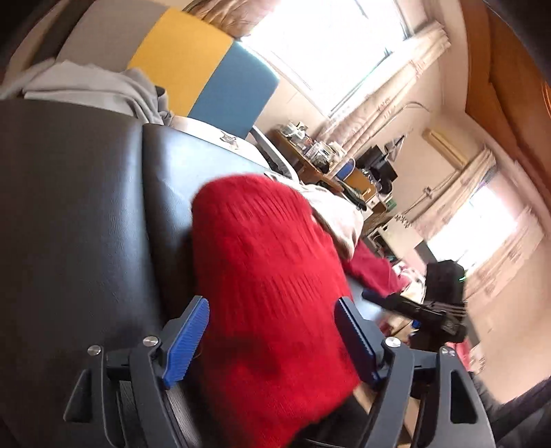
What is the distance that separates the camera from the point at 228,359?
0.13 meters

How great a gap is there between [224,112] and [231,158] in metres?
0.59

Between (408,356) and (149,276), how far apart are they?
0.658ft

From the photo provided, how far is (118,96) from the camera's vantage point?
40.2 cm

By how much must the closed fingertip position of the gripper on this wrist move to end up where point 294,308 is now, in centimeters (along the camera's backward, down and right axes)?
(-2.9, 1.9, 1.8)

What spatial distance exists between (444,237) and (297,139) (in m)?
2.76

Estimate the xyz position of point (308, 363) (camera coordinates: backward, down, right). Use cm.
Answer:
(-14.2, 9.5, 2.8)

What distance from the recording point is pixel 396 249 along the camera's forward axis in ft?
8.76

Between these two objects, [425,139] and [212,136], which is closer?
[212,136]

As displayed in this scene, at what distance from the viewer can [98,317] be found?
0.11 metres

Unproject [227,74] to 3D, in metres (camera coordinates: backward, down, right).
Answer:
(-0.752, -0.767, -0.206)

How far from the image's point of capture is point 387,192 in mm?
2448

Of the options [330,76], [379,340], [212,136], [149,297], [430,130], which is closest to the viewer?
[379,340]

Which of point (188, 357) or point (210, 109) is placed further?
point (210, 109)

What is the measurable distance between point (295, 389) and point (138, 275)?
0.16 m

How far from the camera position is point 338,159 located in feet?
5.21

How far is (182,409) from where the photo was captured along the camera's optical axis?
0.357 ft

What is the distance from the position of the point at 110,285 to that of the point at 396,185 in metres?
3.45

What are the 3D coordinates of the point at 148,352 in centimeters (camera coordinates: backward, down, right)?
(-6.6, 4.5, -5.0)

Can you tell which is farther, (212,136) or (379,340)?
(212,136)

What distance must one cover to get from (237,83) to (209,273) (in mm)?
1026

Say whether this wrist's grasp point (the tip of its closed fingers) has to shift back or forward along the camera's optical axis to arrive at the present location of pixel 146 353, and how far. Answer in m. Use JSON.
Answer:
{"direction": "back", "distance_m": 0.065}

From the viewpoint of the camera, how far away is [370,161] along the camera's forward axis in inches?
92.39

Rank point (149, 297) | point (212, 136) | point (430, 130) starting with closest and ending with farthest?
1. point (149, 297)
2. point (212, 136)
3. point (430, 130)

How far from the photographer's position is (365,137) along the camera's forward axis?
161.6 cm

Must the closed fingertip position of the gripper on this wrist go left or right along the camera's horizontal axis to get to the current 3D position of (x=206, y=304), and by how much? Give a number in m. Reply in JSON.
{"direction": "left", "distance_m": 0.039}

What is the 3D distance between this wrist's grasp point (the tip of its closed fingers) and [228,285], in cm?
4.1
